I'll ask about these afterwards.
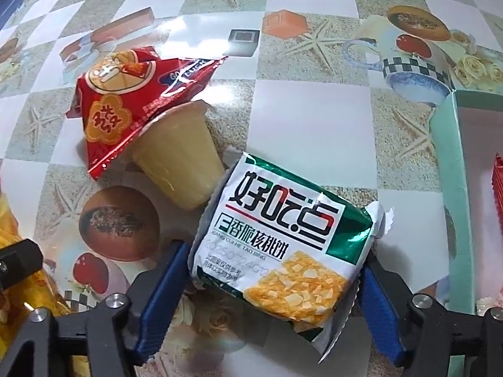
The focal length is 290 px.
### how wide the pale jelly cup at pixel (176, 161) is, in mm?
About 37 millimetres

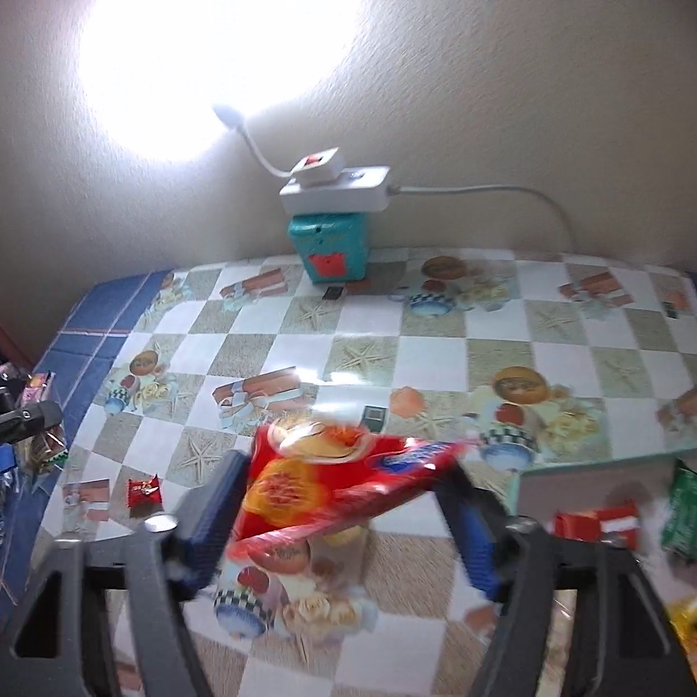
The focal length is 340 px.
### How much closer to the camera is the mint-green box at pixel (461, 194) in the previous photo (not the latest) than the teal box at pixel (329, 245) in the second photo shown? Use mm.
254 millimetres

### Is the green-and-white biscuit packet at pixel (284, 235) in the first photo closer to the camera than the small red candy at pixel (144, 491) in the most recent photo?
Yes

